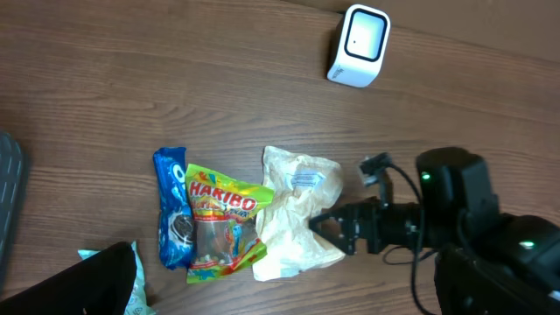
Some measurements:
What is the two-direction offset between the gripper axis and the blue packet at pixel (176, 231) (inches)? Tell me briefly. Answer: The gripper should go 6.2 inches left and 8.3 inches down.
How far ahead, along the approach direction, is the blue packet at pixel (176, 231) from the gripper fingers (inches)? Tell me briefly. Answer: Something like 10.3 inches.
